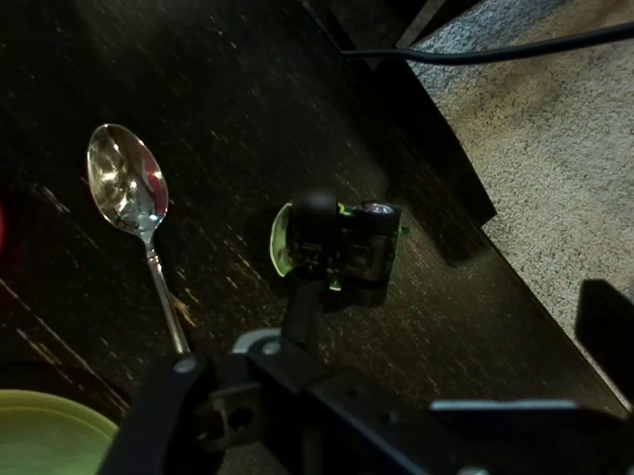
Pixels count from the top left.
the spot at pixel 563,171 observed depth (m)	0.825
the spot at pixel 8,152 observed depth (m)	0.318
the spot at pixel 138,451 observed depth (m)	0.086
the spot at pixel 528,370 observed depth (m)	0.369
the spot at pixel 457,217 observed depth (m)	0.368
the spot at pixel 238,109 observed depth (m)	0.345
